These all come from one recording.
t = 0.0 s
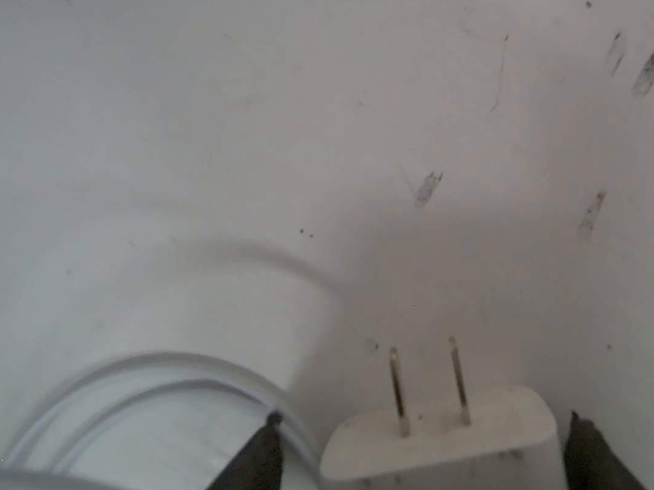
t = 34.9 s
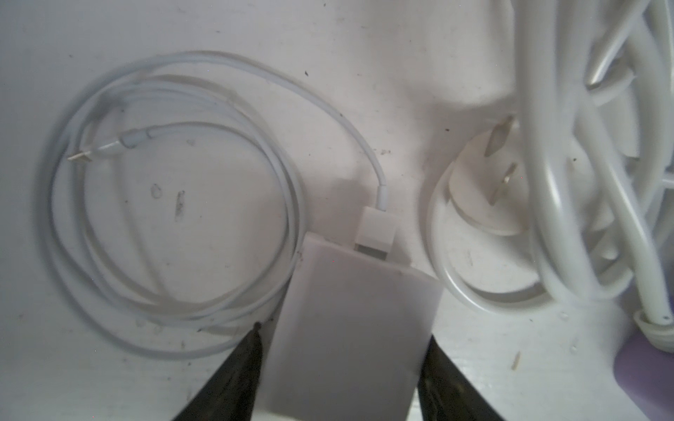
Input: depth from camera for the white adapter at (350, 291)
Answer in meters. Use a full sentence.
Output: Seen from the camera, the white adapter at (350, 291) lies at a depth of 0.074 m.
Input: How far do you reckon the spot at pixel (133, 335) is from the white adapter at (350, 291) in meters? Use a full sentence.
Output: A straight line from the spot at pixel (133, 335) to the white adapter at (350, 291) would be 0.088 m long.
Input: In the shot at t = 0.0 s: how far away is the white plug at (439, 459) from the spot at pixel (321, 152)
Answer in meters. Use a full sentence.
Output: The spot at pixel (321, 152) and the white plug at (439, 459) are 0.067 m apart.
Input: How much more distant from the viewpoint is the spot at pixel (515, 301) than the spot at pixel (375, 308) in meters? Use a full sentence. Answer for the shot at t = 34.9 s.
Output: With the spot at pixel (375, 308) set to zero depth, the spot at pixel (515, 301) sits at 0.031 m.
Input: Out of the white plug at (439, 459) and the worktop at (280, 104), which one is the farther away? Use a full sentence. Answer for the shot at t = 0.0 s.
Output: Between the white plug at (439, 459) and the worktop at (280, 104), the more distant from the lens is the worktop.
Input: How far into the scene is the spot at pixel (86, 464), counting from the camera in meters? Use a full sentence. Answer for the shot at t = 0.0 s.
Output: The camera sees the spot at pixel (86, 464) at a depth of 0.119 m.
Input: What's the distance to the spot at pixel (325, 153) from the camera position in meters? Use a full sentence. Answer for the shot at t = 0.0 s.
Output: From the lens, the spot at pixel (325, 153) is about 0.103 m away.
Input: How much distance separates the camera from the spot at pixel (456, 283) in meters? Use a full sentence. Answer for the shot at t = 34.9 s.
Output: Along the camera's viewing axis, the spot at pixel (456, 283) is 0.102 m out.
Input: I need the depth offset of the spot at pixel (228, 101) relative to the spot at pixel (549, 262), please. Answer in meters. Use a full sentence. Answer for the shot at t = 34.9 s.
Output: Along the optical axis, the spot at pixel (228, 101) is offset behind the spot at pixel (549, 262) by 0.029 m.
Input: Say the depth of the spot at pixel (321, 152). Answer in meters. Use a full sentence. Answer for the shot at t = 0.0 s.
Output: The spot at pixel (321, 152) appears at a camera distance of 0.103 m.
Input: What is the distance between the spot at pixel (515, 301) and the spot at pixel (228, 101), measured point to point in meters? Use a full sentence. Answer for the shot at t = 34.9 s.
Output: A string stretched from the spot at pixel (515, 301) to the spot at pixel (228, 101) would measure 0.149 m.
